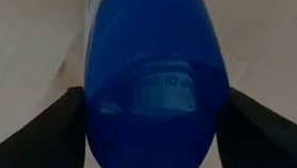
distance the blue bottle at (153, 85) and the spot at (36, 134)
(in cm) A rough figure will do. Leave out the unit.
Answer:
3
distance the spot at (95, 85) and the spot at (277, 69)
(in cm) A rough figure will do. Leave out the unit.
Answer:
14
distance the spot at (121, 129) and the spot at (153, 64)
(in cm) A rough figure will do. Leave out the unit.
Answer:
2
distance the spot at (162, 86) and the spot at (153, 153)
(in cm) A rough figure will do. Leave out the unit.
Answer:
2
closer one? the spot at (277, 69) / the spot at (121, 129)
Answer:
spot at (121, 129)
How far into the scene is the spot at (153, 153), counting from the camera (cm)? A rough figure will do. Leave out the unit.
Answer:
10
